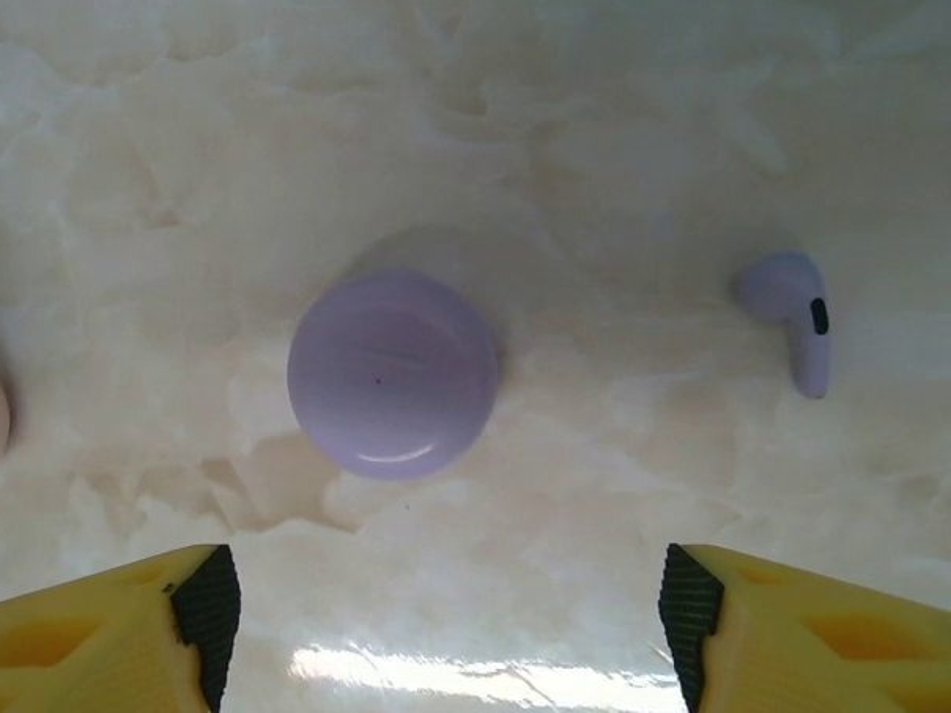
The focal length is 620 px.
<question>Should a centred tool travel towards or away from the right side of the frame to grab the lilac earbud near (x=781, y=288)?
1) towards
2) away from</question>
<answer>1)</answer>
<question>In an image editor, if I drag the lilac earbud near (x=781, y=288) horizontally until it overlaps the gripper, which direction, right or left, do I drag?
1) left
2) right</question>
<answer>1)</answer>
